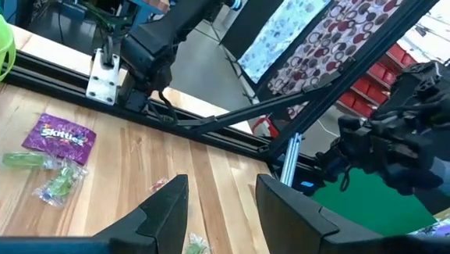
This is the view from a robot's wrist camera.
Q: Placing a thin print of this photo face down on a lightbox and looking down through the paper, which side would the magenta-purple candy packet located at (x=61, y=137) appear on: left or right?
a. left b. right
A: b
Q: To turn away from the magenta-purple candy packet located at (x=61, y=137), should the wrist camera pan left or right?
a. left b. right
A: b
